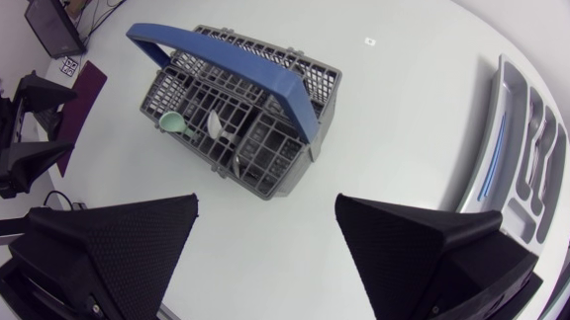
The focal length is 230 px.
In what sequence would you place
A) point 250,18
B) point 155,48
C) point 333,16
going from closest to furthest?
point 155,48 → point 333,16 → point 250,18

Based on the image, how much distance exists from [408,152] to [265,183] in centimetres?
22.1

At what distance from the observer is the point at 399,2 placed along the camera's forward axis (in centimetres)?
33.9

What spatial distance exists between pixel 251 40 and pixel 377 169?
0.239 meters

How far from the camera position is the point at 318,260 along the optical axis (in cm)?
29.4

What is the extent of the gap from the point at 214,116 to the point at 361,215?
163 millimetres

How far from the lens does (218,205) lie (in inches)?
13.11

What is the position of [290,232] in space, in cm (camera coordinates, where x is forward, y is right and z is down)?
(30.8, 0.9, 10.3)

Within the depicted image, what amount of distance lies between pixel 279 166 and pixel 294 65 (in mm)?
106

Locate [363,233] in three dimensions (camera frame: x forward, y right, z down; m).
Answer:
(0.090, 0.034, 0.032)

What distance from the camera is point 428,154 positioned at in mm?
290

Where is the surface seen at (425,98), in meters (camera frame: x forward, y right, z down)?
(0.304, 0.229, -0.094)

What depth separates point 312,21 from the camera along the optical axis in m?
0.363

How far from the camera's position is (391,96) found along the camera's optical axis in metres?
0.315

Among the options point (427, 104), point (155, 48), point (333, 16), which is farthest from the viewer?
point (333, 16)

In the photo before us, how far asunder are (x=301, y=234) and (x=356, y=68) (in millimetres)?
271

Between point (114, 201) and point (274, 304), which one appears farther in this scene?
point (114, 201)

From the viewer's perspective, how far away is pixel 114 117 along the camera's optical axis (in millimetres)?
415

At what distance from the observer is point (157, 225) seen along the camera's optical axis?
6.8 cm

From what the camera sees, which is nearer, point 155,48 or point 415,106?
point 155,48

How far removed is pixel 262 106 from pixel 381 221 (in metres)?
0.174

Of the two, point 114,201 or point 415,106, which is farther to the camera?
point 114,201

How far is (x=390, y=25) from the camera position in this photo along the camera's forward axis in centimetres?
33.4
